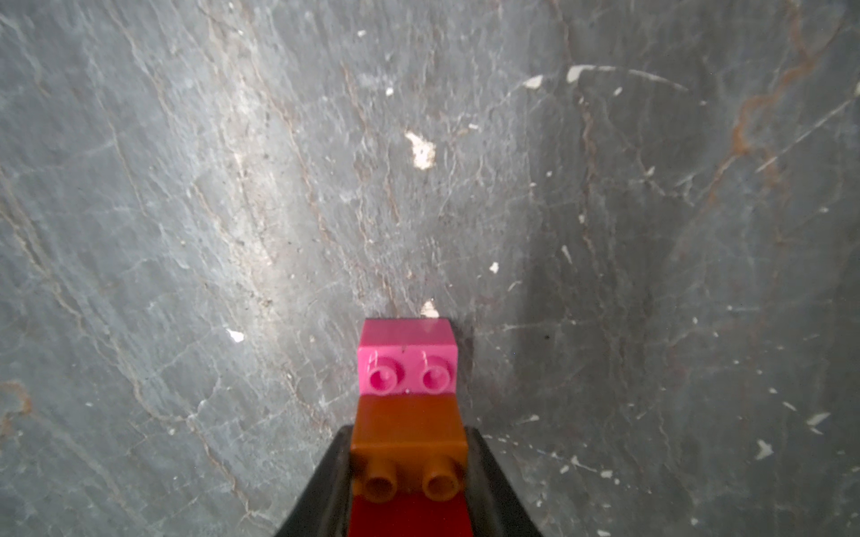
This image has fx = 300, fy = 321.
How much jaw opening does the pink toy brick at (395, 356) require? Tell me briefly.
Maybe 3.1 cm.
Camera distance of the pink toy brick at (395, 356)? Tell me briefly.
Approximately 9.4 cm.
